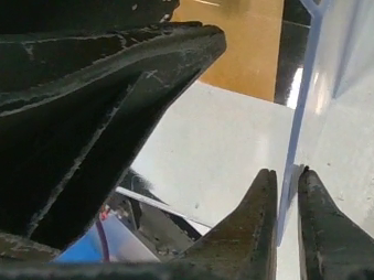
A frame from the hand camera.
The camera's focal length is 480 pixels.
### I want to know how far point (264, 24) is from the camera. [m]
That's 0.149 meters.

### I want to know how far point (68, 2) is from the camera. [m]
Its depth is about 0.133 meters.

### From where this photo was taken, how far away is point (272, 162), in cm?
Close to 23.3 centimeters.

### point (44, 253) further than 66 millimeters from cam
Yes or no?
yes

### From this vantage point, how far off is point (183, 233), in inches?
16.1 inches, roughly.

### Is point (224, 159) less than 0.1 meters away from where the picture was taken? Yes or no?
no

